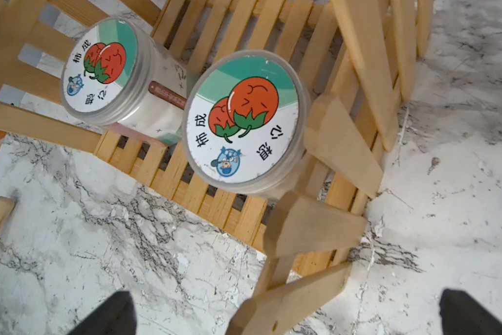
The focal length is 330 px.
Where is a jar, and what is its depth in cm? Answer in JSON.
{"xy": [249, 99], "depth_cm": 19.8}
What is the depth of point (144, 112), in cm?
25.8
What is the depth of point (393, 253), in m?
0.242
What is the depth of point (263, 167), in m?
0.183
